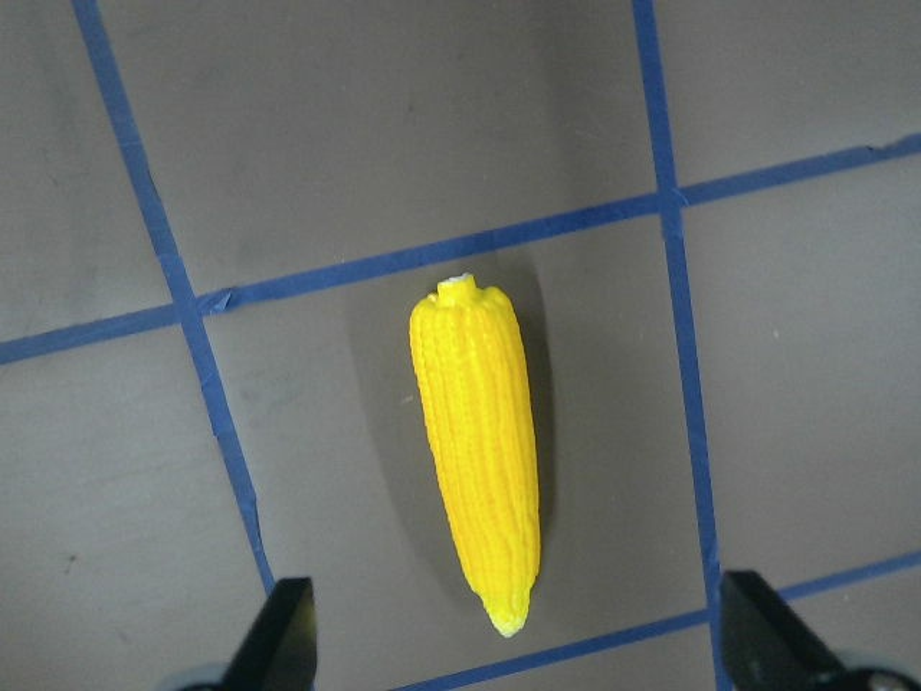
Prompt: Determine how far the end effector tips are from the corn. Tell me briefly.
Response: 139 mm.

